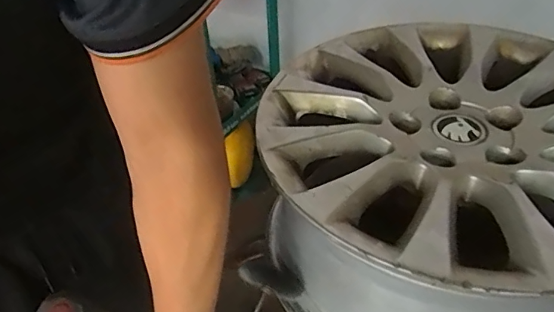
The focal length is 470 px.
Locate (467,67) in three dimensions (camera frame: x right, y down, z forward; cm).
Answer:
(23.9, -10.9, 60.8)

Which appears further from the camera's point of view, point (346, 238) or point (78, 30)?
point (346, 238)

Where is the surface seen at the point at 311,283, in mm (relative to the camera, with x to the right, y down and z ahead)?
(39, 144, 519)

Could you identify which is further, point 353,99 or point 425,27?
point 425,27

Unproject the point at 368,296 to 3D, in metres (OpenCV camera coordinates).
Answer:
(0.093, 0.143, 0.468)

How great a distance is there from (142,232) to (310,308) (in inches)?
9.44

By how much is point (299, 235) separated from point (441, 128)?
20.0 cm

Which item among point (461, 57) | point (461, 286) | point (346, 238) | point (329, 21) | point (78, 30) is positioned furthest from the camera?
point (329, 21)

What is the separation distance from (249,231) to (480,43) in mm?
409

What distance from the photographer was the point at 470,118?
552 millimetres

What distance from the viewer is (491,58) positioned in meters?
0.681

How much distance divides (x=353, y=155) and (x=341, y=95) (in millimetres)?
88

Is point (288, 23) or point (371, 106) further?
point (288, 23)

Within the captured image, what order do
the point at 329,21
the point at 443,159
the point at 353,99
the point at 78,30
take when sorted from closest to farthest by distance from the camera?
1. the point at 78,30
2. the point at 443,159
3. the point at 353,99
4. the point at 329,21

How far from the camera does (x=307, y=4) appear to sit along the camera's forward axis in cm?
148.8

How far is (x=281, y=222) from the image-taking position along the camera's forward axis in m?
0.604

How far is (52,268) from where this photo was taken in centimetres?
56.7

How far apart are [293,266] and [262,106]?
195mm

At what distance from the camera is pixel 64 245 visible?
0.569 meters

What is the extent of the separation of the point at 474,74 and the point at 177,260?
1.444 ft

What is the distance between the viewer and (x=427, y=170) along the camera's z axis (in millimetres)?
473

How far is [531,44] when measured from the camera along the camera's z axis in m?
0.657

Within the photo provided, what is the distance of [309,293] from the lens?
524mm
